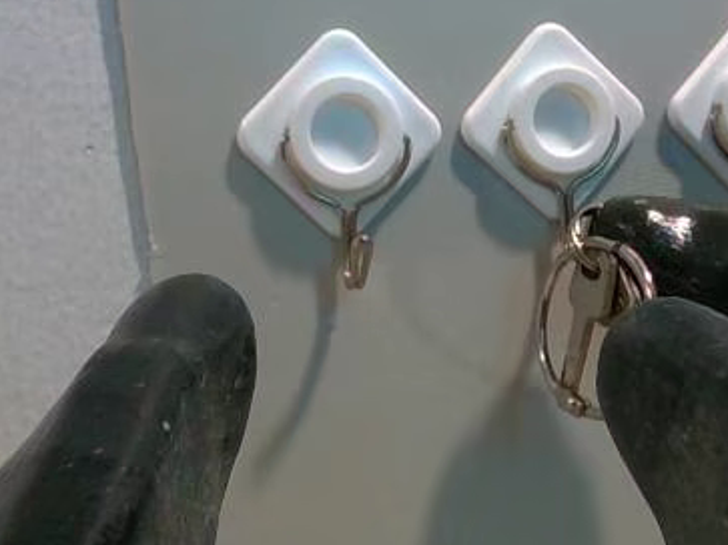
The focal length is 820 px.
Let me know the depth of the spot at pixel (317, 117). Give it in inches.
Approximately 7.4 inches
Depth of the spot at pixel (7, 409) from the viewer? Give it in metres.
Approximately 0.196 metres
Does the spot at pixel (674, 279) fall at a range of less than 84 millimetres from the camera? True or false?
False
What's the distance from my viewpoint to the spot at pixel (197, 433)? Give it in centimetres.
Approximately 7.7 centimetres
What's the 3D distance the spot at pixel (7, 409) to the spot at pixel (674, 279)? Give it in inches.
Approximately 6.1 inches
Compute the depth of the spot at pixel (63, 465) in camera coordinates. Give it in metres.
Approximately 0.063 metres
